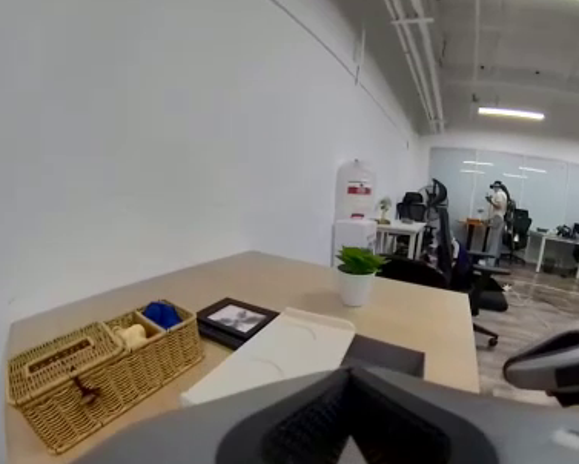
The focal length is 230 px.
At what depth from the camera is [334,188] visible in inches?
72.43

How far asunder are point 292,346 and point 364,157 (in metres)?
2.30

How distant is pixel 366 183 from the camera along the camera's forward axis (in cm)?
175.2

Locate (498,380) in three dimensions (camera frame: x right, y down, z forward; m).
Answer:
(1.284, 0.925, 0.895)

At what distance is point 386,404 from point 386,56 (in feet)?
11.58

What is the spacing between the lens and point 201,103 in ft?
2.95

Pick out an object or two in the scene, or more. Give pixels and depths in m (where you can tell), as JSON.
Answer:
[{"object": "basket", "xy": [97, 369]}, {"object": "drawer", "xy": [387, 357], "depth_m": 0.322}]

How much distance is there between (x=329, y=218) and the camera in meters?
1.83

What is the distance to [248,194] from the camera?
116.6 cm

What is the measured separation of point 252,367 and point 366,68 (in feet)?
8.95

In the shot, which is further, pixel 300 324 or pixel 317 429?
pixel 300 324

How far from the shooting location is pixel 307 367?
0.883 feet

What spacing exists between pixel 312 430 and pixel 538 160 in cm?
565.5

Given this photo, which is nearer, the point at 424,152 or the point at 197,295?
the point at 197,295

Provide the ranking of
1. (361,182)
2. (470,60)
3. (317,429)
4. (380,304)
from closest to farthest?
(317,429)
(380,304)
(361,182)
(470,60)

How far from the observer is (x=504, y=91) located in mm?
3000

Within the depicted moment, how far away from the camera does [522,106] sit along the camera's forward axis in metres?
2.91

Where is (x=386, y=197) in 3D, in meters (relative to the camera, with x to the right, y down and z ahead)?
(1.292, -0.494, 2.945)
